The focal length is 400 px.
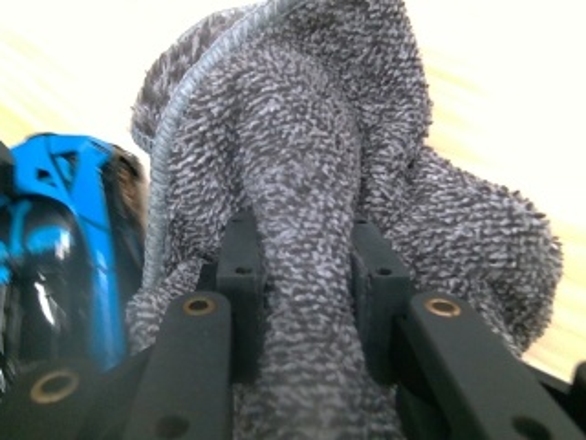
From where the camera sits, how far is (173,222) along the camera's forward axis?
89mm

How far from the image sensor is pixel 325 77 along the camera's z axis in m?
0.093

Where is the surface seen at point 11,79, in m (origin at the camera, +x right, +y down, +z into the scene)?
(-0.129, -0.065, 0.172)

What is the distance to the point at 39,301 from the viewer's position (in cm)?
10.2

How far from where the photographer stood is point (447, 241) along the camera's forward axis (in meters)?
0.081

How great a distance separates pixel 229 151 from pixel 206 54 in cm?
2.4

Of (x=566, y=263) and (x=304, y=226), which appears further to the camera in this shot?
(x=566, y=263)

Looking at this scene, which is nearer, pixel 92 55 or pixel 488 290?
pixel 488 290

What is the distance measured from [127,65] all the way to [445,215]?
0.507 feet

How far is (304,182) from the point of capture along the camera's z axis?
7.9cm

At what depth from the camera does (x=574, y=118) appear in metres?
0.154

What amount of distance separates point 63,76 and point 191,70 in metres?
0.119

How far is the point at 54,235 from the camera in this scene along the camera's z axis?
112mm

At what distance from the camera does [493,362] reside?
0.054m

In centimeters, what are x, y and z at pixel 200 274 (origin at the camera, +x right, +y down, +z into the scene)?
(-2.0, 1.2, 8.5)

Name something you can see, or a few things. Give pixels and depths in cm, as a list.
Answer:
- fuzzy grey cloth [314,156]: 8.1 cm

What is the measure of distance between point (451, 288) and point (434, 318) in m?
0.021
